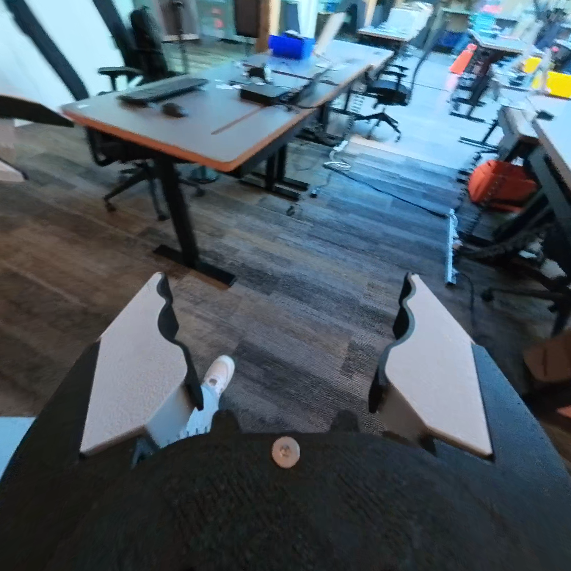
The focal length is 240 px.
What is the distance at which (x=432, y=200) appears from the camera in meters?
2.207

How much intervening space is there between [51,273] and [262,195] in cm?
148.2

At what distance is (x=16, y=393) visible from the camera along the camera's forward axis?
97.7cm

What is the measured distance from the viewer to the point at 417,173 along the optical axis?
253.2 cm

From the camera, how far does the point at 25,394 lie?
977 mm

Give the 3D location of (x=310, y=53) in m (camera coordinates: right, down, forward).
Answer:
(0.198, -1.867, 1.929)

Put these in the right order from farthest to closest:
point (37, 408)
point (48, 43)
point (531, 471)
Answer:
point (48, 43) > point (37, 408) > point (531, 471)

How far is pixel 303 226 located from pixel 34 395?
5.550 ft

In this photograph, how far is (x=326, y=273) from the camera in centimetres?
154.0

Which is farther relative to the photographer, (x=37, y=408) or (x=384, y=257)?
(x=384, y=257)

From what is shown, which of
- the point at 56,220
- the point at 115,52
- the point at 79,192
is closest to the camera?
the point at 56,220

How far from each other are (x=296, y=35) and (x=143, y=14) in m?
1.212

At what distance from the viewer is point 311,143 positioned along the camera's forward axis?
2789mm

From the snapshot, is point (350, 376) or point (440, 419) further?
point (350, 376)

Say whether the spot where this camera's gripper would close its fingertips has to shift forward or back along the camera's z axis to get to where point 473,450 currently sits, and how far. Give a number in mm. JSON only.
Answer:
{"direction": "back", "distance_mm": 99}

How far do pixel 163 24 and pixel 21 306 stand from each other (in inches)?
69.77

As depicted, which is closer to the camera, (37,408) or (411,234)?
(37,408)

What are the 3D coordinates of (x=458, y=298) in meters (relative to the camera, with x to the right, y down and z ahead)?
(1.079, 0.079, 1.492)

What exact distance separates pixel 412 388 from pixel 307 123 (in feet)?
5.179

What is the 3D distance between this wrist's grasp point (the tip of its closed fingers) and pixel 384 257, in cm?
168.0

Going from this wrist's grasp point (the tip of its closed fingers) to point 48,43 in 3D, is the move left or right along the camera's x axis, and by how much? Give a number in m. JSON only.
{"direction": "left", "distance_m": 1.139}

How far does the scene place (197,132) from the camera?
34.97 inches

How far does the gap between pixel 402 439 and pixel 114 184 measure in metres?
2.505

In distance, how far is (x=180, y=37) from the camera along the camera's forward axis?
1476 mm

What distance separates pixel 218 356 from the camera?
1.141 m

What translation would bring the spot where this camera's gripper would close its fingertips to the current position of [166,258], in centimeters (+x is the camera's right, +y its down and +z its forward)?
(-74.1, -15.2, 134.4)

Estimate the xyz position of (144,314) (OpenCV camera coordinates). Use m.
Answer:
(-0.054, 0.011, 0.091)
